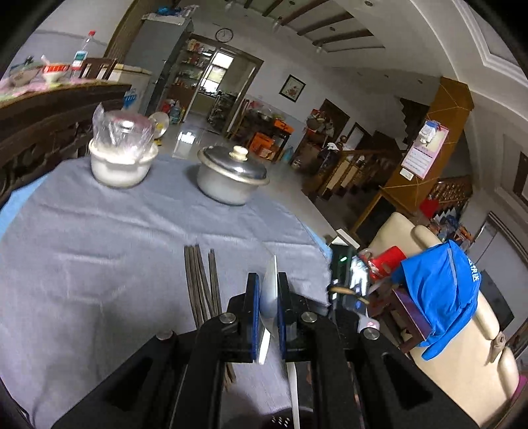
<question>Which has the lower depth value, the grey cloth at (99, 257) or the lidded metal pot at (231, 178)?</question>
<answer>the grey cloth</answer>
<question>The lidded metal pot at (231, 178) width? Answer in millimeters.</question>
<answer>~199 millimeters</answer>
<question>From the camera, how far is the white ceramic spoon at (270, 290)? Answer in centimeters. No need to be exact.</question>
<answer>~11 centimeters</answer>
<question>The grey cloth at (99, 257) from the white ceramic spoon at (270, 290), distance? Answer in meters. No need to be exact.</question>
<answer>~0.28 meters</answer>
